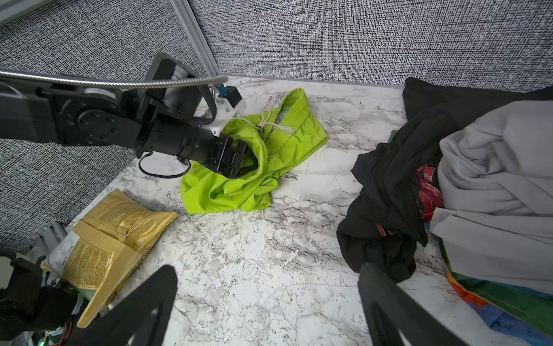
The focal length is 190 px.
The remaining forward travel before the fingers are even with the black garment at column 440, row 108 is 0.25m.
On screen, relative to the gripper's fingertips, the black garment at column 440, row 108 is higher.
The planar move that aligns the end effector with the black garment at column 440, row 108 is 0.28m to the right and 0.03m up.
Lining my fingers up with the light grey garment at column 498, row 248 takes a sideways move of 0.24m to the right.
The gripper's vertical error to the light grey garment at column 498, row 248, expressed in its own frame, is 0.07m down.
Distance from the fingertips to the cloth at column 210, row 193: 0.30m.
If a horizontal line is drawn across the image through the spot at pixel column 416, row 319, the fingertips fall above it.
